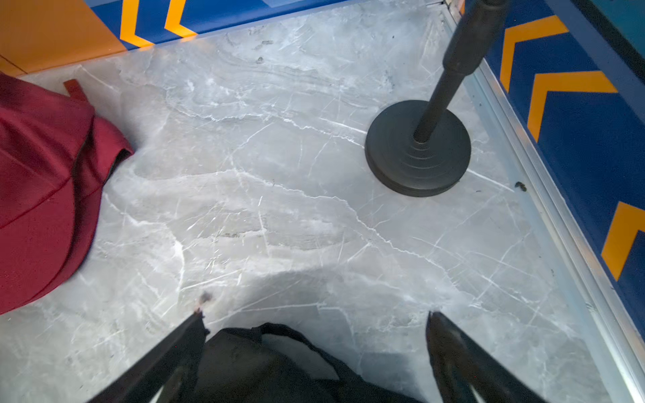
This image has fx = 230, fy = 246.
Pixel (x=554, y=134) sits 280 millimetres from the camera.
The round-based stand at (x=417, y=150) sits 248 millimetres from the camera.
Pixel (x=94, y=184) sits 293 millimetres from the camera.
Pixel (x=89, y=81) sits 378 millimetres from the camera.
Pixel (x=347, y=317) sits 218 millimetres from the camera.
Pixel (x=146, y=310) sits 240 millimetres from the camera.
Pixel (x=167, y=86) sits 353 millimetres from the camera.
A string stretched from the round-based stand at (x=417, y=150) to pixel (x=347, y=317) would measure 179 millimetres.
